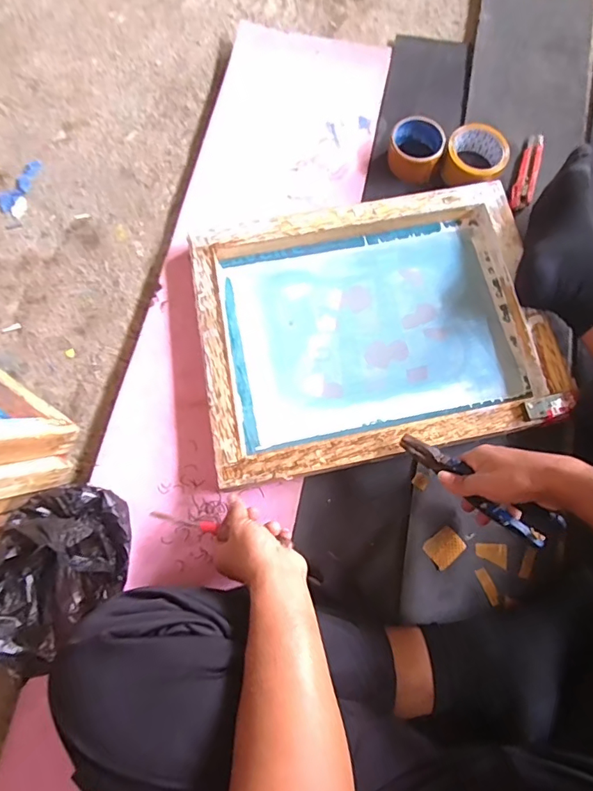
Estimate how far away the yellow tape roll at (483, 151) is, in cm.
76.1
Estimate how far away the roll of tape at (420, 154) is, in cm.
76.8
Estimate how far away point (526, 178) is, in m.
0.770
